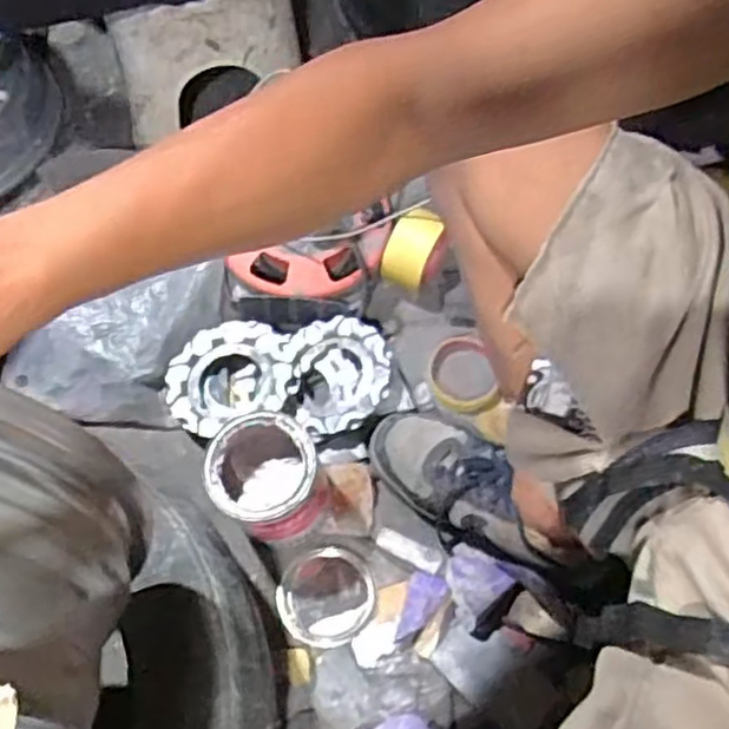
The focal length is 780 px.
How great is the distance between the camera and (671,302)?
544 mm

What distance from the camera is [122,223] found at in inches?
14.28

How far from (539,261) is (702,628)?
26.6 centimetres

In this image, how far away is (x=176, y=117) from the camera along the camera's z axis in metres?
0.978

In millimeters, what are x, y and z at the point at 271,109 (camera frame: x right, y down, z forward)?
(-45, -125, 381)

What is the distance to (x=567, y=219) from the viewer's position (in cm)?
54.8

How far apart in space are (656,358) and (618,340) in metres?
0.029

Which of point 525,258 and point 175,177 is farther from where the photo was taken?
point 525,258

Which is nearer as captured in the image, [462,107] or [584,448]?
[462,107]

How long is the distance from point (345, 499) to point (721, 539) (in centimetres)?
44.7

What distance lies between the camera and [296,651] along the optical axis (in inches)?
29.64

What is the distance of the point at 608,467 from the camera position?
51.9 cm

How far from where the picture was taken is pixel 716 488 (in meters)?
0.445

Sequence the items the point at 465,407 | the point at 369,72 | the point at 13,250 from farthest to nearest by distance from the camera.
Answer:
the point at 465,407, the point at 369,72, the point at 13,250

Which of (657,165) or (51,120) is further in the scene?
(51,120)

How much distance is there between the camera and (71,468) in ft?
1.524

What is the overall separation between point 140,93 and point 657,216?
0.661 meters

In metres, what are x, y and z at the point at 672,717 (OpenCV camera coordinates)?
(0.163, 0.187, 0.411)

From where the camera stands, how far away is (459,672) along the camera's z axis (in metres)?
0.746

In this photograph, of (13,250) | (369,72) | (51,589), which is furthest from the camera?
(51,589)

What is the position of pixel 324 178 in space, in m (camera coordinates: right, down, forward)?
(-0.020, -0.093, 0.388)

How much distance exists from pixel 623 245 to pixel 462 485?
0.311 metres

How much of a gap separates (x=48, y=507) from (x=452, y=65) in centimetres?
31.8
